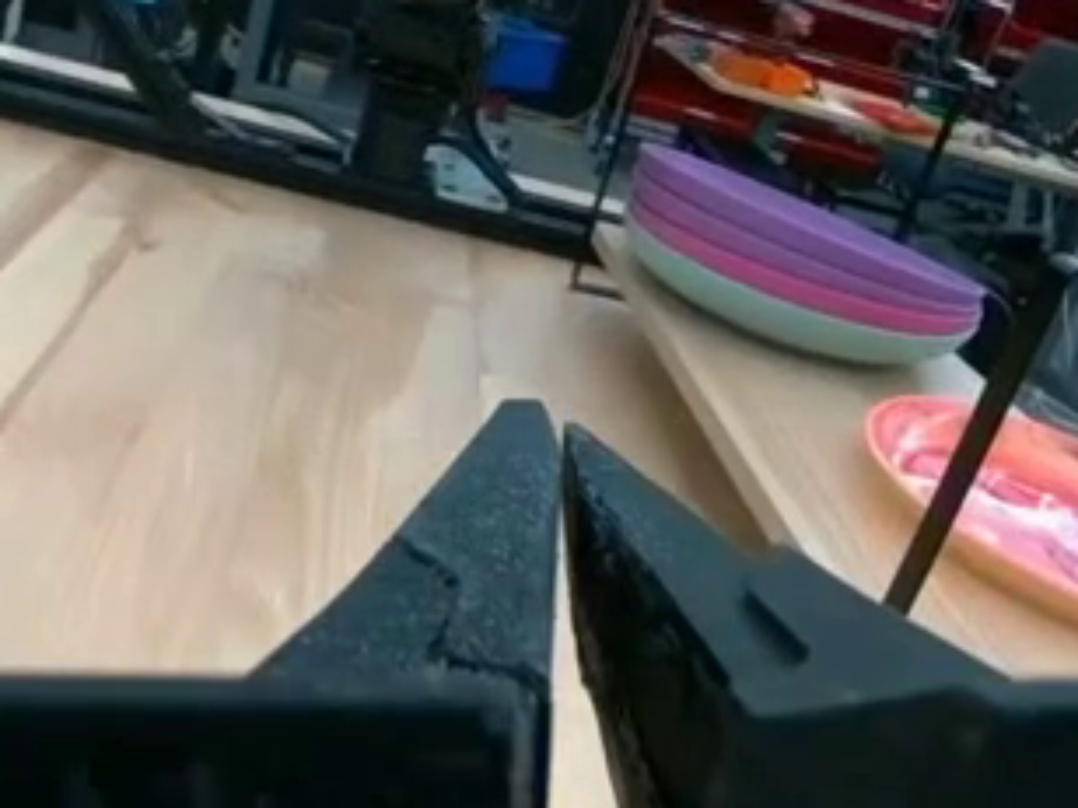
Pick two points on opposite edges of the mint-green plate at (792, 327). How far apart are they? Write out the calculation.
Actual size ≈ 14.9 cm
Edges: (637, 260), (933, 359)
Apparent size = √((933 - 637)² + (359 - 260)²) = 312 px
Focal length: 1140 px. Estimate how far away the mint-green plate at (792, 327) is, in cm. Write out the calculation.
Depth = focal length · actual size / apparent size = 1140 · 14.9 / 312 = 54.4 cm
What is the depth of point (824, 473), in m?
0.45
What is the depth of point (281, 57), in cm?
302.2
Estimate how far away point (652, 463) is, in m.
0.52
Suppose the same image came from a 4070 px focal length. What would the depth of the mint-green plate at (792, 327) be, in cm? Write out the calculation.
Depth = focal length · actual size / apparent size = 4070 · 14.9 / 312 = 194.4 cm
